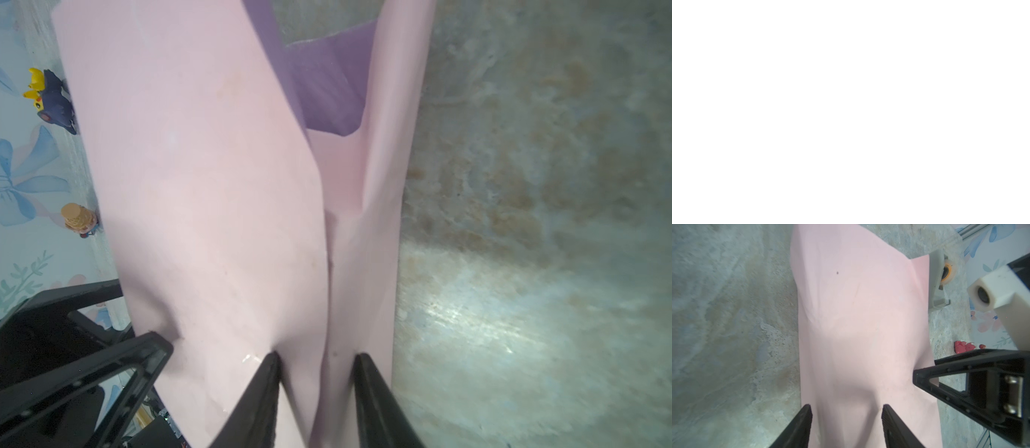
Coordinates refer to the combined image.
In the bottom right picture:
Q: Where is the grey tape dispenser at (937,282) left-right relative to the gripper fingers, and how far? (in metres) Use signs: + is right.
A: 0.20
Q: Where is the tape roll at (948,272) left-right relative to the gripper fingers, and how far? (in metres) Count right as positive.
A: 0.22
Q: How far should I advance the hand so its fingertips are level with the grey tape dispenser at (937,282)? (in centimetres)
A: 23
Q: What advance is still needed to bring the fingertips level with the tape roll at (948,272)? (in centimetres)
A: 23
